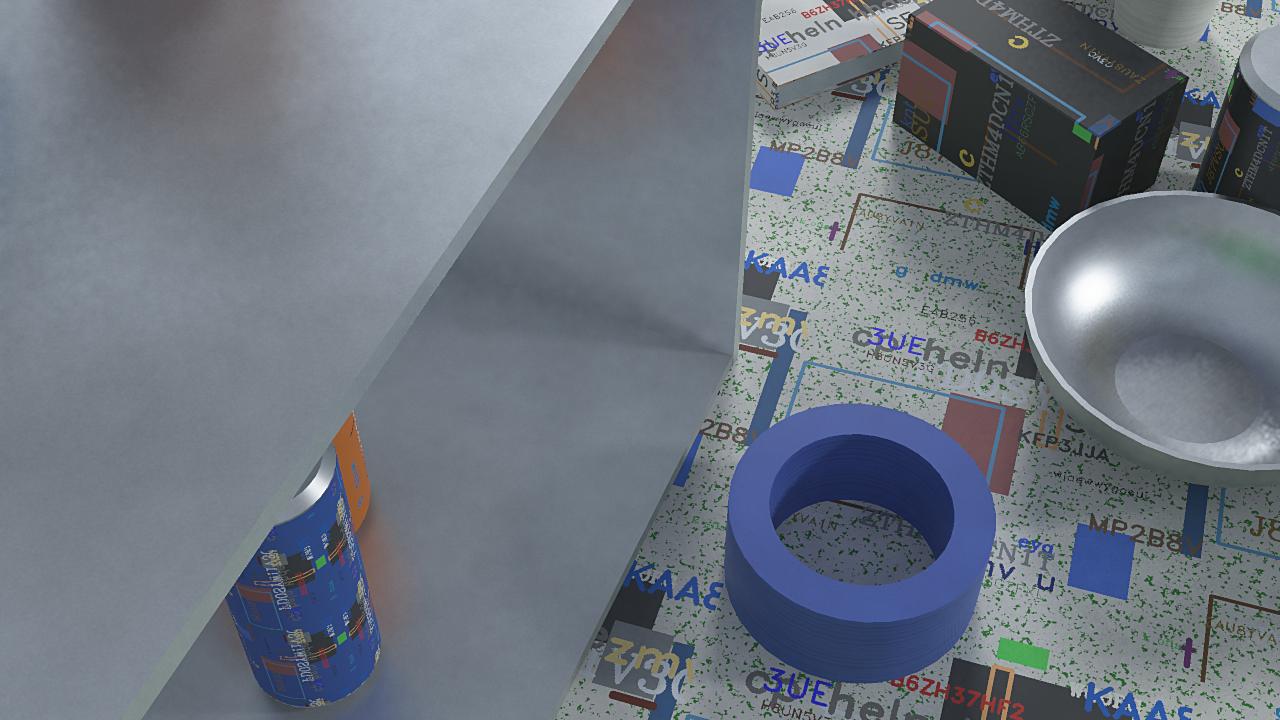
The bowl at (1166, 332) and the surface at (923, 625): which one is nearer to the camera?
the surface at (923, 625)
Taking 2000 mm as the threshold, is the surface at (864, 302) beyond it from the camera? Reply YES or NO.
NO
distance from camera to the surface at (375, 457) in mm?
730 mm
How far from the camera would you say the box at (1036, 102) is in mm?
792 mm
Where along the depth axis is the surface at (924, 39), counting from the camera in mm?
833 mm
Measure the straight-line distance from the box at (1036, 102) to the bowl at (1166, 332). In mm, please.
129 mm
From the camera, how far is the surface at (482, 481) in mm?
721 mm
